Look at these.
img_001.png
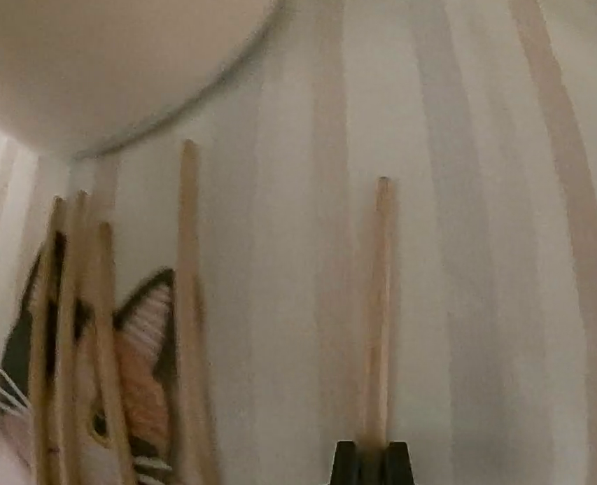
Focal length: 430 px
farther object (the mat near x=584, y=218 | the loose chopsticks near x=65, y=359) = the loose chopsticks
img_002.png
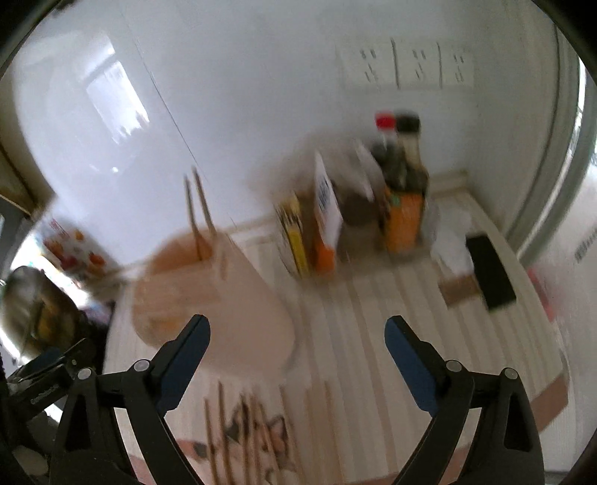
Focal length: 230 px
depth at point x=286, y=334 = 0.301 meters
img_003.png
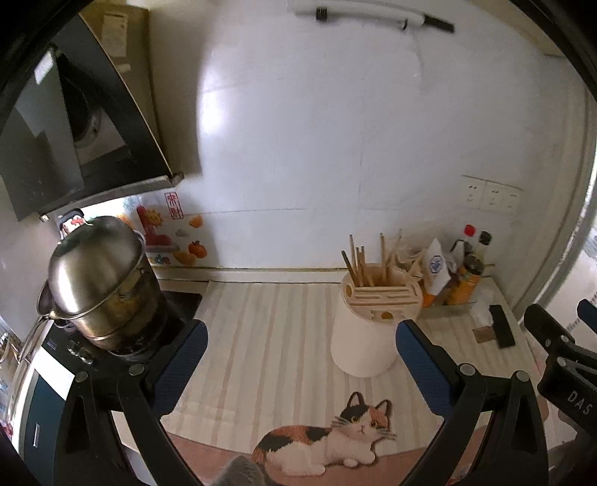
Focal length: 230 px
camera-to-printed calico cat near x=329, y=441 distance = 0.315 meters
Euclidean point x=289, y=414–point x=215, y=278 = 0.448 meters
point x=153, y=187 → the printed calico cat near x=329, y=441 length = 0.615 meters
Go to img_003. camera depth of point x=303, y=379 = 0.424 meters
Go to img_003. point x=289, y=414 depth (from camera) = 0.363 meters
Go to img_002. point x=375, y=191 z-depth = 0.304 meters
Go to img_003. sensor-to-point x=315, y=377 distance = 0.427 meters
